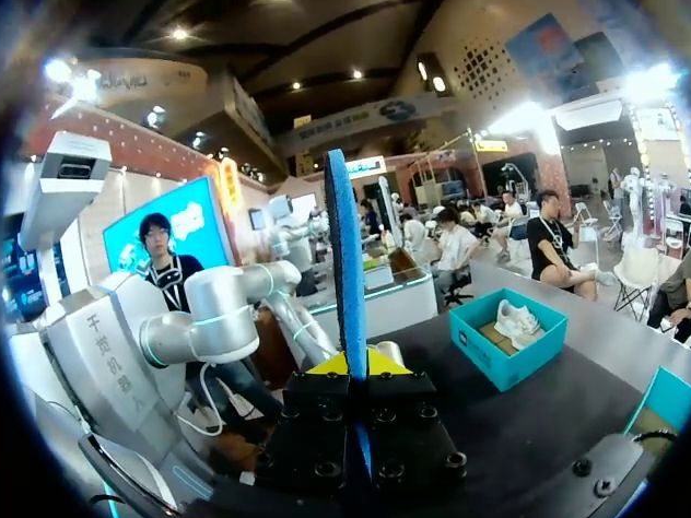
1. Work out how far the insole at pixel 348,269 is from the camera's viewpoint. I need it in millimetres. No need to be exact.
It's roughly 87 mm from the lens.
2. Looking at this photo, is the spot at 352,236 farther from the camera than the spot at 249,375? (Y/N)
N
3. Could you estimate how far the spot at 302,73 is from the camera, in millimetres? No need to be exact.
Somewhere near 4498 mm.
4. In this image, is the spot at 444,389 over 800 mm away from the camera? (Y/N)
N
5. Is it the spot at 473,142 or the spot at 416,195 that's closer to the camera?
Should be the spot at 473,142.
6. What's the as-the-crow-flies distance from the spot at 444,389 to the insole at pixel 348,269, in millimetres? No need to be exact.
About 716 mm.
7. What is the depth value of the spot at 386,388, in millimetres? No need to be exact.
Approximately 77 mm.
